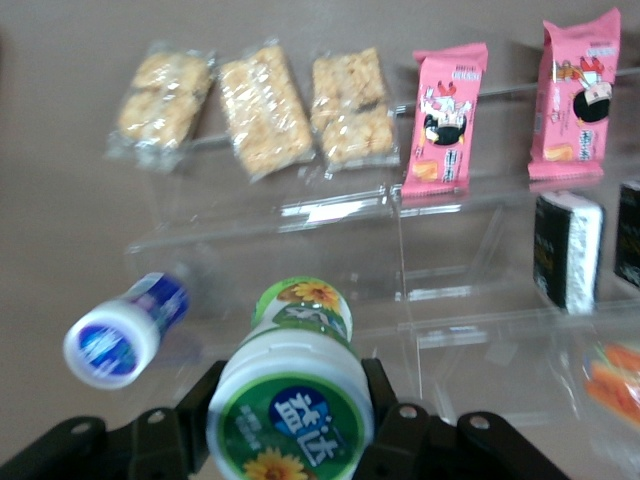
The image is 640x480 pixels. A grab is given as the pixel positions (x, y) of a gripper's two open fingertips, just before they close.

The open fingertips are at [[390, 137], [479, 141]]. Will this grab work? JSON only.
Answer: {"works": true}

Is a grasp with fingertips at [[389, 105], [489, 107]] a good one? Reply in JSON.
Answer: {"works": true}

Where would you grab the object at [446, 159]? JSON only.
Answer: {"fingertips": [[396, 128], [475, 133]]}

